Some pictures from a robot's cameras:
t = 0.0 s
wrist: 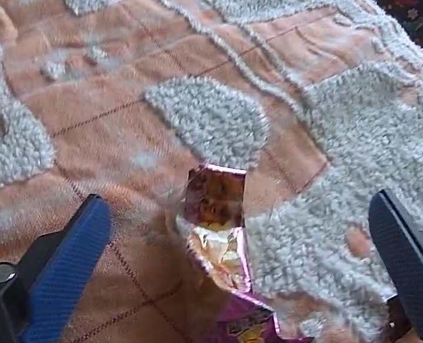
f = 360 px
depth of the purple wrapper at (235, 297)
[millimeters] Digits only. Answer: 97
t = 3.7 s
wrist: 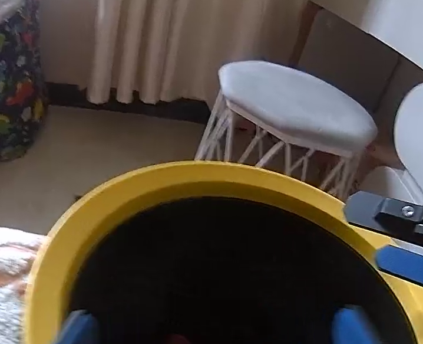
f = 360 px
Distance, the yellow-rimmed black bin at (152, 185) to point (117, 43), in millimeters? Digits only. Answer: 969
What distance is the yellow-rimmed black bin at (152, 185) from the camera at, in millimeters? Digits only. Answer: 252
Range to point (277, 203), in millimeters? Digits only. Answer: 293
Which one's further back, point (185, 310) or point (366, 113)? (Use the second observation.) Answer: point (366, 113)
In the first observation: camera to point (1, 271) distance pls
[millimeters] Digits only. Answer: 73
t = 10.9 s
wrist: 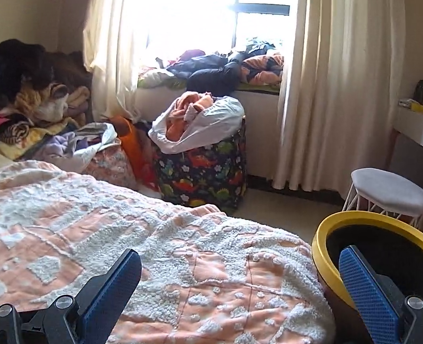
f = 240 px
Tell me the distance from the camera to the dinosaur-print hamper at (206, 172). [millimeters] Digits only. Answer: 1203
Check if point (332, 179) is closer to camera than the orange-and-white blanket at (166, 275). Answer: No.
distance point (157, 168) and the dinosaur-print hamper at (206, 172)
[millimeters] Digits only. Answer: 313
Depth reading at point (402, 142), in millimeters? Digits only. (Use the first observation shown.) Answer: 196
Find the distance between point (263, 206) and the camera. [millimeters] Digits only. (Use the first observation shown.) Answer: 146
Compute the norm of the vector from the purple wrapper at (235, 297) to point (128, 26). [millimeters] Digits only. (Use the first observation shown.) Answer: 152
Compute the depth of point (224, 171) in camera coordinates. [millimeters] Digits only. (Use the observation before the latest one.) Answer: 287
